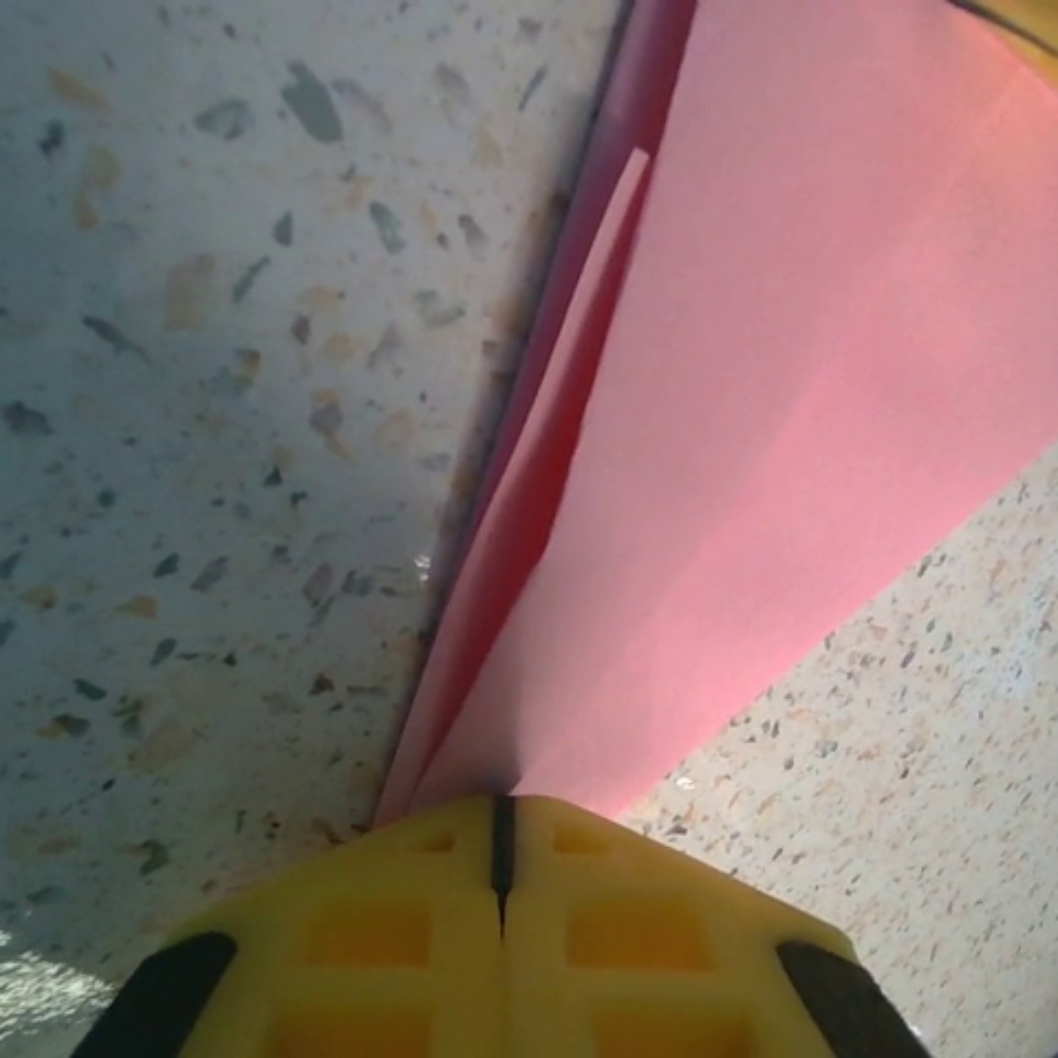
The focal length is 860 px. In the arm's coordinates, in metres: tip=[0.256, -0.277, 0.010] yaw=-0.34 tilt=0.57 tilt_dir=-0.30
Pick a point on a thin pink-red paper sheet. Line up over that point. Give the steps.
Thin pink-red paper sheet: at (840, 287)
Where the gripper would land: (493, 830)
Gap right in the image ≈ 0.042 m
Gap up in the image ≈ 0.054 m
Image right, in the arm's axes = (cos(yaw), sin(yaw)) = (cos(-0.34), sin(-0.34)) = (0.943, -0.333)
Image up, in the arm's axes = (-sin(yaw), cos(yaw)) = (0.333, 0.943)
Move = gap right · image right + gap up · image up = 0.042 · (0.943, -0.333) + 0.054 · (0.333, 0.943) = (0.058, 0.037) m
New position = tip + move = (0.256, -0.277) + (0.058, 0.037) = (0.314, -0.240) m
Distance to move = √(0.058² + 0.037²) = 0.069 m
Lined up before the move (within 0.02 m)? 0.069 ≥ 0.02, so no
